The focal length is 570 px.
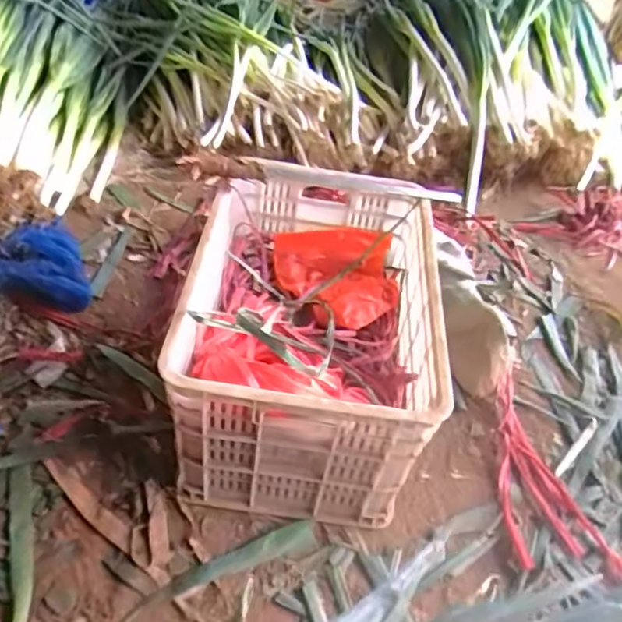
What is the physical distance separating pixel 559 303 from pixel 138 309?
0.883 metres

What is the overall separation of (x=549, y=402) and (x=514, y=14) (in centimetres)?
97.1

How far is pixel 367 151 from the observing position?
57.96 inches

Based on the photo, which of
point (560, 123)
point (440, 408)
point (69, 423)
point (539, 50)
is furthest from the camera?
point (539, 50)

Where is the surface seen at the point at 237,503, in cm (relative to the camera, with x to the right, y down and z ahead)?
(-11.1, 29.1, 86.0)

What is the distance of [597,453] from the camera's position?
964 millimetres

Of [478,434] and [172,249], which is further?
[172,249]

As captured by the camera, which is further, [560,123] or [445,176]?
[445,176]

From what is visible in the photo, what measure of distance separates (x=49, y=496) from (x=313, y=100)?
1113 millimetres

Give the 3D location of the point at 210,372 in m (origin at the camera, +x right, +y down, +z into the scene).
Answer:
(-0.128, 0.077, 0.720)

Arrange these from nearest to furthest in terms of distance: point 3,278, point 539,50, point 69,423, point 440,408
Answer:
point 440,408, point 69,423, point 3,278, point 539,50

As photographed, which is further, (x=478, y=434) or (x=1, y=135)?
(x=1, y=135)

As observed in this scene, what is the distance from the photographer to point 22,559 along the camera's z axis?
77.9 cm

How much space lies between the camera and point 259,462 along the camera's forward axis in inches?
30.64

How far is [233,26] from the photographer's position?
1.569m

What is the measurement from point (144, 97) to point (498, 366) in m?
1.380

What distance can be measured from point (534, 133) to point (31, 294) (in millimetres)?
1168

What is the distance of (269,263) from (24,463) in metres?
0.530

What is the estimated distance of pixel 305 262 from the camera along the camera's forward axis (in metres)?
1.065

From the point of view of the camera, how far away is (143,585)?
774 mm

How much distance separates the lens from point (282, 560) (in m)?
0.811

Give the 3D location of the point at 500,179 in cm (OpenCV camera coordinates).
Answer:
(47.8, -33.2, 144.3)

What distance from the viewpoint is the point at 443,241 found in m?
1.146
